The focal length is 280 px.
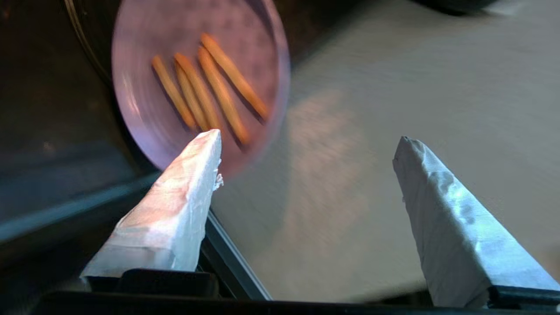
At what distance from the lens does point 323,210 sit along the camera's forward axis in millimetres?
319

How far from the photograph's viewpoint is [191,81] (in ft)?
0.851

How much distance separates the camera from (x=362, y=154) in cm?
28.8

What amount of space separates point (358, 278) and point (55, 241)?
314 mm

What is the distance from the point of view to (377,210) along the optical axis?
296 millimetres

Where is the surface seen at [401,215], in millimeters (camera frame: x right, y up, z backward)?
(125, -58, -287)

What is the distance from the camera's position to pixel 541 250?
24.7 centimetres

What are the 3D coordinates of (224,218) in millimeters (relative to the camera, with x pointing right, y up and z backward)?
(-75, -80, -377)

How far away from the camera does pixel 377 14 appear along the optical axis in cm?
25.3

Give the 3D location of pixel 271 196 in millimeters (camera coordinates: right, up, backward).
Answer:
(-12, -47, -342)

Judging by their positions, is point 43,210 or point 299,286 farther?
point 299,286

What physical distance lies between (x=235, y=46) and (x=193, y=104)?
0.067 meters

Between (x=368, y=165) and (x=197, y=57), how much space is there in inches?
7.73

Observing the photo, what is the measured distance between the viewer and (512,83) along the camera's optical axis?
0.228 m

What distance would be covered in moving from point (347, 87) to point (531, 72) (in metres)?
0.146

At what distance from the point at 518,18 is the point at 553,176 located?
0.433ft

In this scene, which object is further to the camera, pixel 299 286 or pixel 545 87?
pixel 299 286

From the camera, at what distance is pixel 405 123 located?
26.6 cm

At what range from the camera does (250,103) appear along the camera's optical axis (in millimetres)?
246

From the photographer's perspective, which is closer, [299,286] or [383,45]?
[383,45]

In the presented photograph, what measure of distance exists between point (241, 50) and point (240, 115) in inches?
2.16
